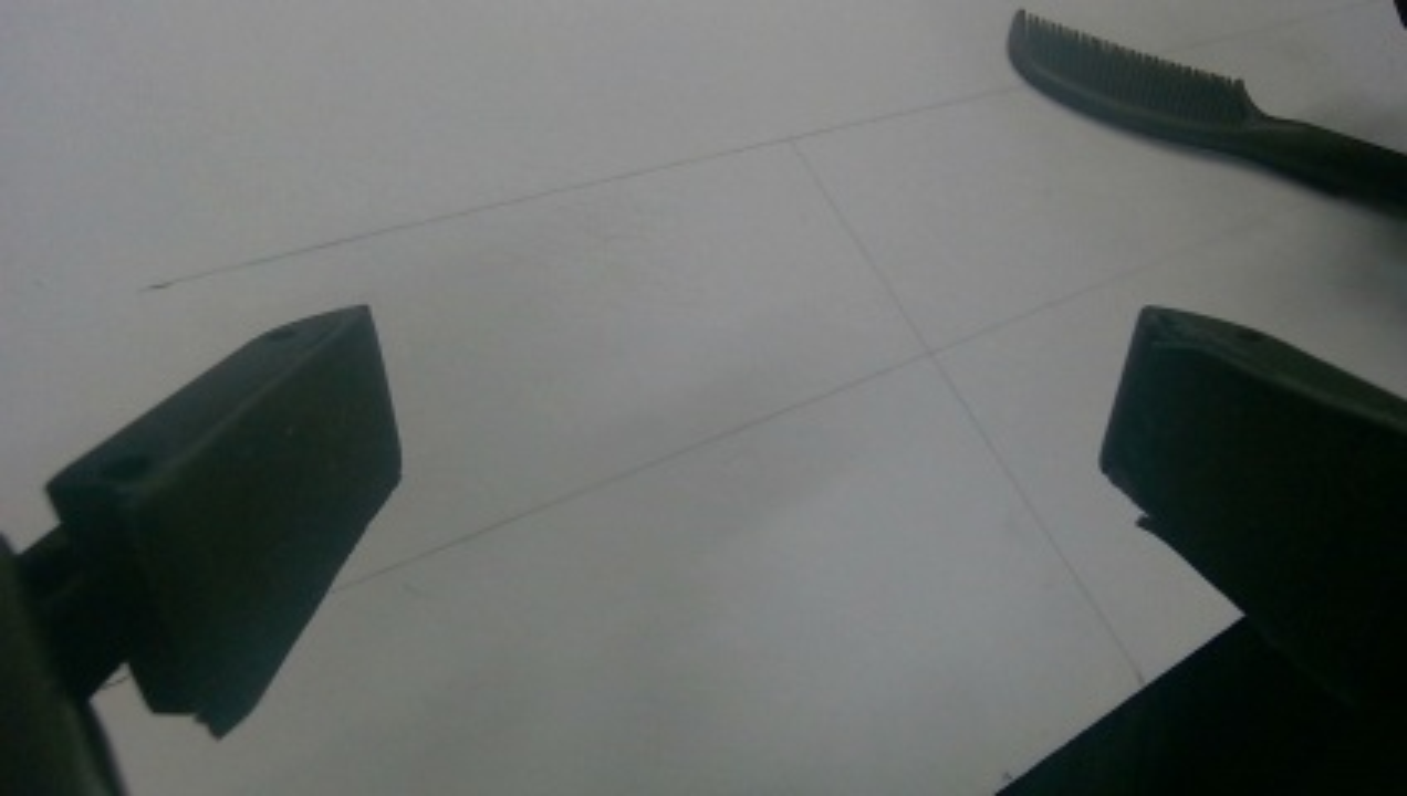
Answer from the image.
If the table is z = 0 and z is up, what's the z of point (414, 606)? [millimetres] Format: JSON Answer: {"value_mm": 0}
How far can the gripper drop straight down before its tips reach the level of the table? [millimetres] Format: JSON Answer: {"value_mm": 86}
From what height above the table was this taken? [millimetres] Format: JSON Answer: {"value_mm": 178}
